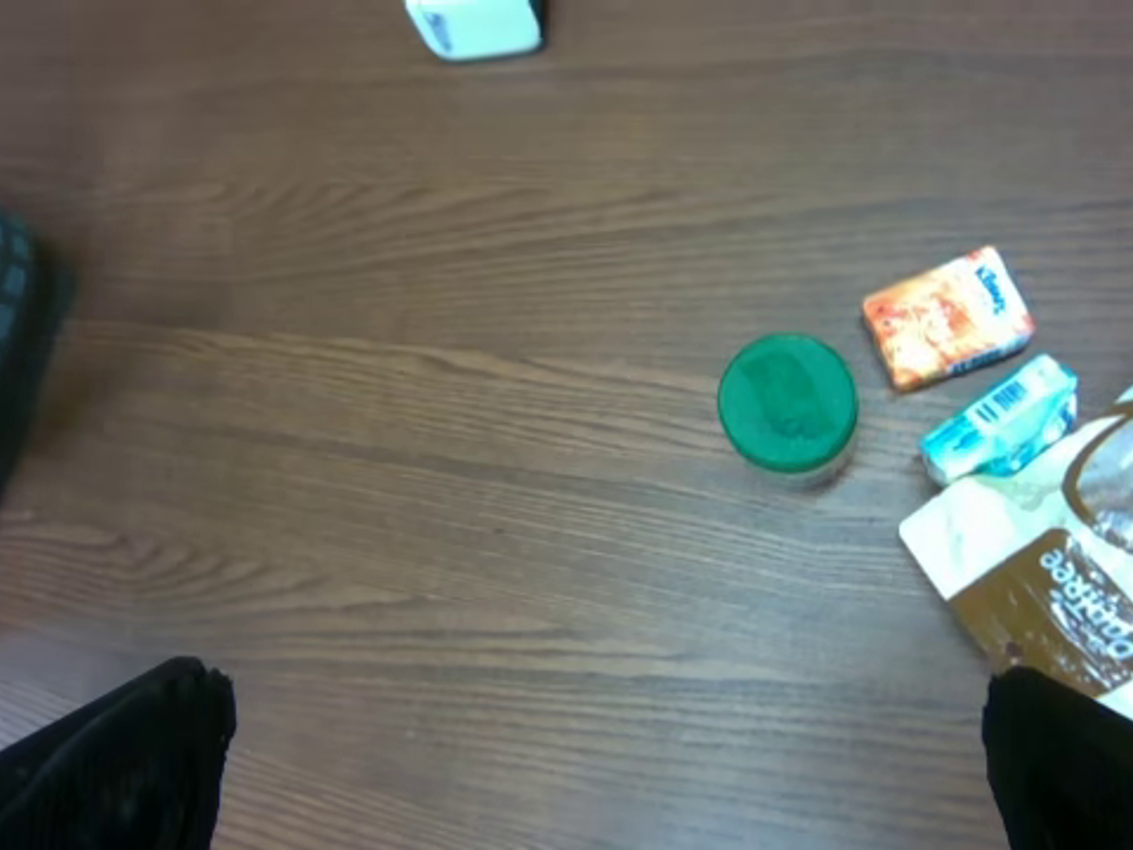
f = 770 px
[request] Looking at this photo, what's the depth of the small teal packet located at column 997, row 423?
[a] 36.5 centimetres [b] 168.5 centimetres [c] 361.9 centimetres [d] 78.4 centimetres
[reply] a
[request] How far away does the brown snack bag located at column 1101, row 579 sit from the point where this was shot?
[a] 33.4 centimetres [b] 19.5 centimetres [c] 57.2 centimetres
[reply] a
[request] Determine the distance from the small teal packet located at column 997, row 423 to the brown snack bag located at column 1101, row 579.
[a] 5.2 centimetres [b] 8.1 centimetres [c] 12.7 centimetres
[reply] b
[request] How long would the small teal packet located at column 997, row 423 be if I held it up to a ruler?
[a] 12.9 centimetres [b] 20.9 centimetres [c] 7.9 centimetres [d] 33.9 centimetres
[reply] c
